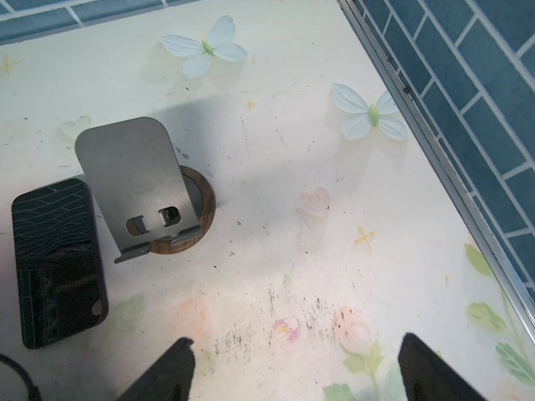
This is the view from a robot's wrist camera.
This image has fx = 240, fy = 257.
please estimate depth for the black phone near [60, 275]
237 mm

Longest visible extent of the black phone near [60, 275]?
149 mm

